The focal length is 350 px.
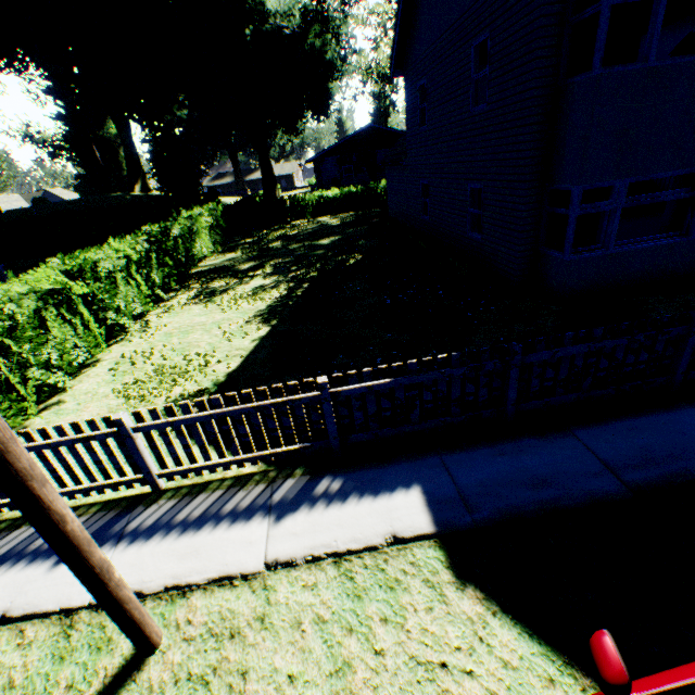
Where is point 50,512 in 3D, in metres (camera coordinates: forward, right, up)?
(2.21, -1.89, -1.05)

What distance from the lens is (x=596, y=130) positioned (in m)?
6.93

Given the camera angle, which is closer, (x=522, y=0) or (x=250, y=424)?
(x=250, y=424)

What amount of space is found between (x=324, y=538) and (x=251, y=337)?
20.3 feet

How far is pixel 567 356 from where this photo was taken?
15.4ft

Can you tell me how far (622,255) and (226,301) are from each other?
11.3 meters

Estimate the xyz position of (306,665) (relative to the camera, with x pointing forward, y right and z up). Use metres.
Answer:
(2.81, -0.33, -2.57)

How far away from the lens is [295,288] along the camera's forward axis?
12.3 m

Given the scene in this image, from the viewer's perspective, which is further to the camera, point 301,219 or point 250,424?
point 301,219

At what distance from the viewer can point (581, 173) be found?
726cm

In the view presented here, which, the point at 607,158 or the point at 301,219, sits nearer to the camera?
the point at 607,158

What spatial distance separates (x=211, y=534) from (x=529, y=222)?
371 inches

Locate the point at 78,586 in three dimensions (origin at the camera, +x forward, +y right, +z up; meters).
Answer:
(3.64, -2.82, -2.51)

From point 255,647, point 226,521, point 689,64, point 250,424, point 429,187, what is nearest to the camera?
point 255,647

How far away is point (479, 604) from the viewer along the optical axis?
3020mm

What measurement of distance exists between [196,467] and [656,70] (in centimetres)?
1064

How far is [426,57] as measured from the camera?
12.7 m

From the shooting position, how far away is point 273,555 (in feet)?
12.0

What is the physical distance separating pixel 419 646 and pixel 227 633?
5.48 feet

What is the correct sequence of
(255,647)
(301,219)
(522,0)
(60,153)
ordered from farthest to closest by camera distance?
(60,153) → (301,219) → (522,0) → (255,647)

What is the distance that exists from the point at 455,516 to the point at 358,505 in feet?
3.54

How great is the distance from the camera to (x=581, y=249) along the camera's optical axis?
8469 mm

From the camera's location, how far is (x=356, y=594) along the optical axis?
322 cm
